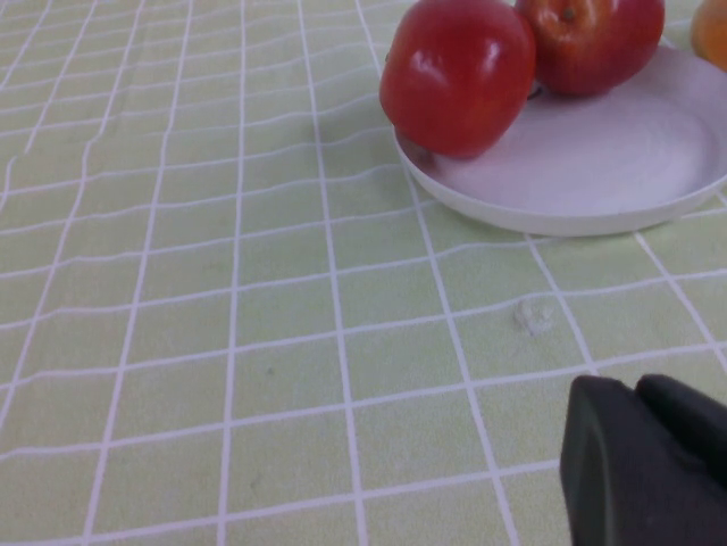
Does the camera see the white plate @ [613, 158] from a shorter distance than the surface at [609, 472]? no
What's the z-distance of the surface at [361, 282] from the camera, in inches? Somewhere near 12.9 in.
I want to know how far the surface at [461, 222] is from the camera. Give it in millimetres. Approximately 351 mm.
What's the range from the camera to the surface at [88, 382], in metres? It's roughly 0.303 m from the lens.
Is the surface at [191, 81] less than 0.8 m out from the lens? yes
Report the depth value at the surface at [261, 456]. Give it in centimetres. Somewhere near 26.3 cm.
